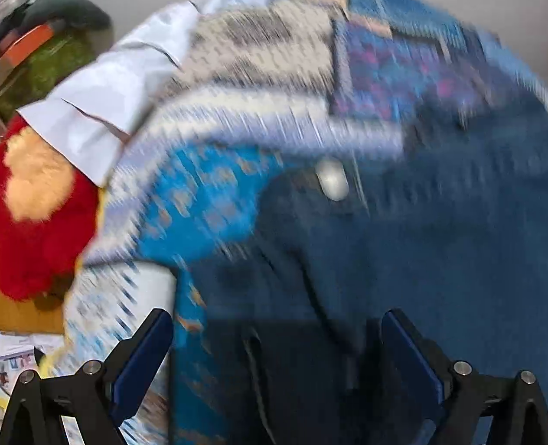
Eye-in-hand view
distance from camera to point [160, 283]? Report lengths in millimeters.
I'd say 159 millimeters.
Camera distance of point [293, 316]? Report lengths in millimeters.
Approximately 151 millimeters.
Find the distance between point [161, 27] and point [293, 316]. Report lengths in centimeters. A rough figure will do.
It comes to 54 centimeters.
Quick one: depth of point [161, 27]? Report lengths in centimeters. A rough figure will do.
It's roughly 38 centimeters from the lens.
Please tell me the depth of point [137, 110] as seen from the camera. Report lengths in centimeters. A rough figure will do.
Somewhere near 28 centimeters.
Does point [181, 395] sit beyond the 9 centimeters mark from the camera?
yep
